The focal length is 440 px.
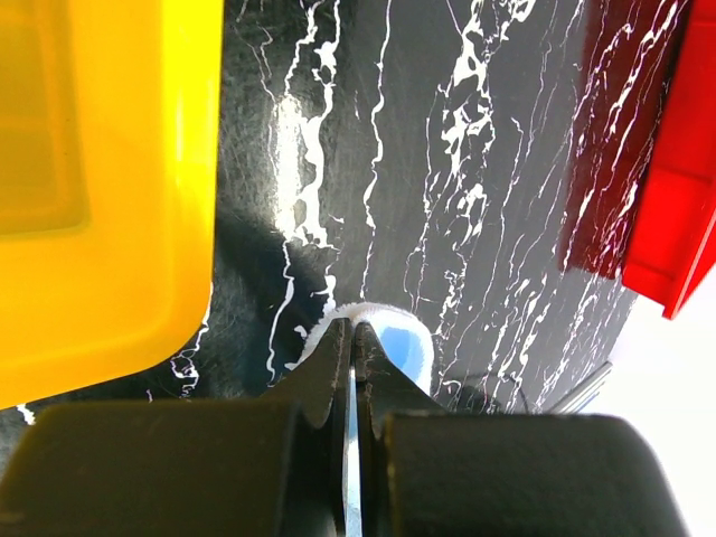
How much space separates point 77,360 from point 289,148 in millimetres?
114

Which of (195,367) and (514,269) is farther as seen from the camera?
(514,269)

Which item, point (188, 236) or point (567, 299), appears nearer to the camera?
point (188, 236)

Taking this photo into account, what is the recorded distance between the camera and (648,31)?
0.343m

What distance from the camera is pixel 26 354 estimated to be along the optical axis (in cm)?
9.0

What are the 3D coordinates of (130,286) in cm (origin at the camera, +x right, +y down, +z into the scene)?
(-5.7, 0.4, 10.8)

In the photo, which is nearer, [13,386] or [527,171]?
[13,386]

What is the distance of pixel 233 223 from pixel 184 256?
7.9 cm

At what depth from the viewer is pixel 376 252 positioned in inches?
9.57

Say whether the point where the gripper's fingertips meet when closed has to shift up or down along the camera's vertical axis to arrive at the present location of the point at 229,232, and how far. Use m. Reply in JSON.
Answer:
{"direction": "up", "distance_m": 0.036}

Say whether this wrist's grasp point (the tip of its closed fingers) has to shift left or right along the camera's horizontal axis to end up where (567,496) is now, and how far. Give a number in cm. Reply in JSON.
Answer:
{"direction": "right", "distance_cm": 1.6}

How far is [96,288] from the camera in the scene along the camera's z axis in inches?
4.37

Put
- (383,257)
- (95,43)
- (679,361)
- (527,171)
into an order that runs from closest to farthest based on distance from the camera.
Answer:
(95,43), (383,257), (527,171), (679,361)

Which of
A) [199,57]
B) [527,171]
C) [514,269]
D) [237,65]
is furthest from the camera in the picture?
[514,269]

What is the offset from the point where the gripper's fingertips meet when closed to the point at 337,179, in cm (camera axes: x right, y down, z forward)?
(-0.8, -6.2, 5.3)

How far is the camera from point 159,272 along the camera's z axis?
0.331ft

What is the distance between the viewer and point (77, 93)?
0.120 meters

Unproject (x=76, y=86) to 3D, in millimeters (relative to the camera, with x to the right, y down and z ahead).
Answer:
(-79, -52, 120)

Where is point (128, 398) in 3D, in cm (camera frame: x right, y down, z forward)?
(-9.6, 5.2, 18.0)

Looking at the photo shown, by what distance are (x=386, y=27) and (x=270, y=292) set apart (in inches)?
5.02

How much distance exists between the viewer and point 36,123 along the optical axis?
0.392 ft

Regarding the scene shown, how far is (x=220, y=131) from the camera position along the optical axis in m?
0.157

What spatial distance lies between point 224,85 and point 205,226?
75 mm

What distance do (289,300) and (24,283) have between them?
0.387ft

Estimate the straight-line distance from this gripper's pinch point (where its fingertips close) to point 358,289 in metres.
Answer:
0.098

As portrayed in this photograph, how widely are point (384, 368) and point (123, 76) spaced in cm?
8.7

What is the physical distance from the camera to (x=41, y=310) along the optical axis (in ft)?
0.331
